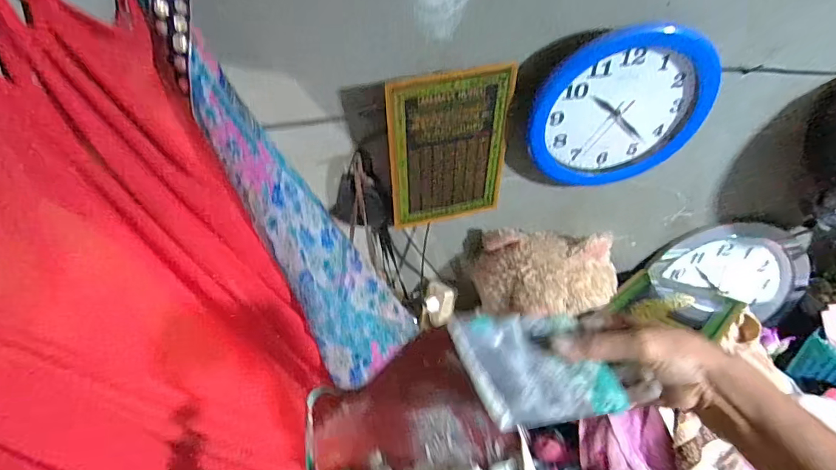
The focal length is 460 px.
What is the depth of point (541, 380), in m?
0.30
